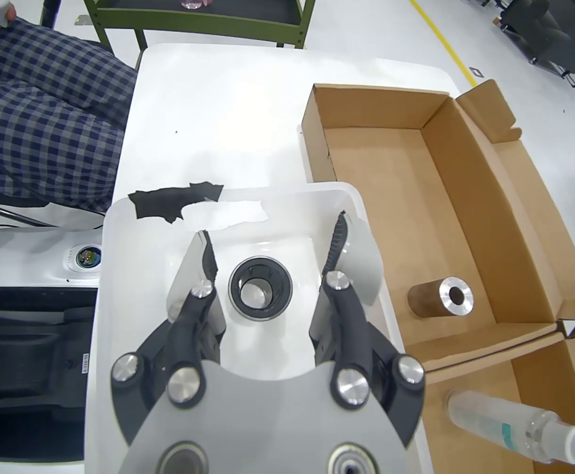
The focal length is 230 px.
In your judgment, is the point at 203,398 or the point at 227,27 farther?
the point at 227,27

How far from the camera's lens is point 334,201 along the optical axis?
0.204m

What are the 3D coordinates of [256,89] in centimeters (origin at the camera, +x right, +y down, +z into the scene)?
(-5.1, -23.3, 34.0)

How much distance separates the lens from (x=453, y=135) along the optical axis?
308 mm

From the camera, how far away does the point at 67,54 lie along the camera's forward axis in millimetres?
347

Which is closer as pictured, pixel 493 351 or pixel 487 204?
pixel 493 351

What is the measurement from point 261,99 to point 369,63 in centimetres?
23.9

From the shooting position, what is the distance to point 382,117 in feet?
1.075

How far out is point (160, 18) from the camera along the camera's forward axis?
585mm

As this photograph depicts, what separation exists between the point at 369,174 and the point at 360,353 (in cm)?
29.3

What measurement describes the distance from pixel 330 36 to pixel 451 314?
188.5 cm

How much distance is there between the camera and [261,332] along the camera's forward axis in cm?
22.9

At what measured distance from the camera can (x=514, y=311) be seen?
25.2 centimetres

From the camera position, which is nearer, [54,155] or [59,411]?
[54,155]

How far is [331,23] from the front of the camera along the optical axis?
4.886 feet

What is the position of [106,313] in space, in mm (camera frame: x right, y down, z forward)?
(-119, 51, 139)

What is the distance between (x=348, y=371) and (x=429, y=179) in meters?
0.352
